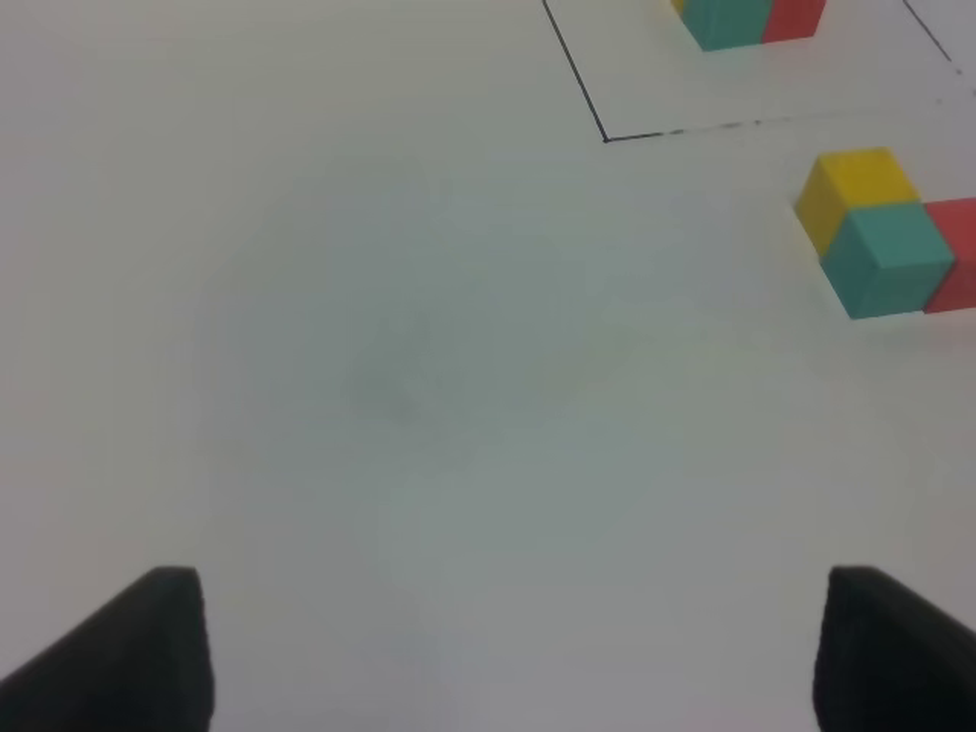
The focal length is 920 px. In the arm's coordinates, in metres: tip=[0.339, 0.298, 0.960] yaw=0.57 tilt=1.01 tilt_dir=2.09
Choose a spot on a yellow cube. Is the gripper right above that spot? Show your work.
Yellow cube: at (856, 179)
Where the gripper would land: below the image
Error right in the image ≈ 0.195 m
Error up in the image ≈ 0.301 m
Image right, in the arm's axes = (cos(yaw), sin(yaw)) = (cos(0.57), sin(0.57)) = (0.842, 0.540)
Image up, in the arm's axes = (-sin(yaw), cos(yaw)) = (-0.540, 0.842)
Move = error right × image right + error up × image up = 0.195 × (0.842, 0.540) + 0.301 × (-0.540, 0.842) = (0.002, 0.359) m
New position = tip + move = (0.339, 0.298) + (0.002, 0.359) = (0.341, 0.657) m
Length of the move = √(0.002² + 0.359²) = 0.359 m
Lined up (within 0.02 m)? 0.359 ≥ 0.02, so no
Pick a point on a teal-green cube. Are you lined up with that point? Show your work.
Teal-green cube: at (886, 263)
Where the gripper would land: below the image
Error right in the image ≈ 0.199 m
Error up in the image ≈ 0.247 m
Image right, in the arm's axes = (cos(yaw), sin(yaw)) = (cos(0.57), sin(0.57)) = (0.842, 0.540)
Image up, in the arm's axes = (-sin(yaw), cos(yaw)) = (-0.540, 0.842)
Move = error right × image right + error up × image up = 0.199 × (0.842, 0.540) + 0.247 × (-0.540, 0.842) = (0.034, 0.315) m
New position = tip + move = (0.339, 0.298) + (0.034, 0.315) = (0.373, 0.613) m
Length of the move = √(0.034² + 0.315²) = 0.317 m
Lined up (within 0.02 m)? 0.317 ≥ 0.02, so no
